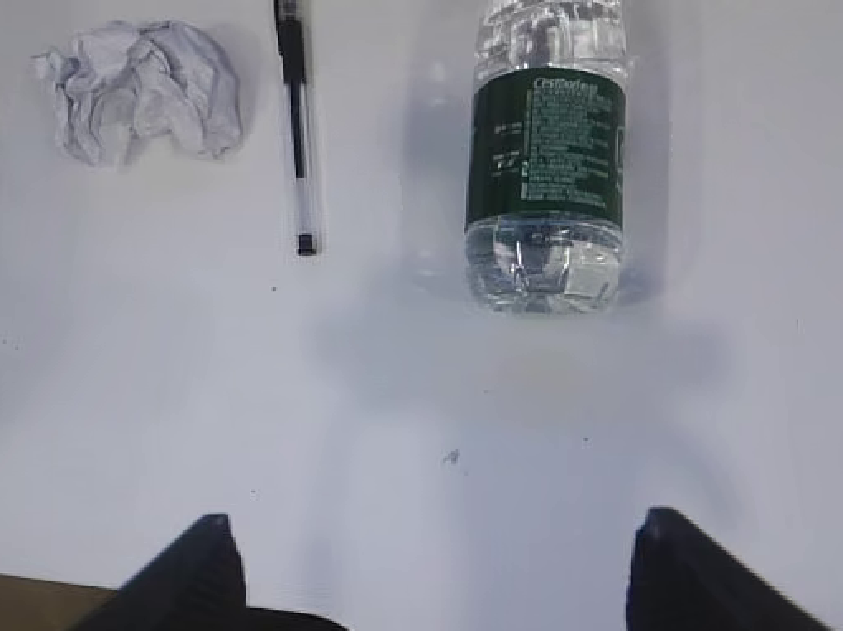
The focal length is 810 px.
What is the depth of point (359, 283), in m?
0.365
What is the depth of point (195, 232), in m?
0.389
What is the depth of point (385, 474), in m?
0.352
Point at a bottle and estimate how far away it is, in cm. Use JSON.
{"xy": [549, 156], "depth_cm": 29.0}
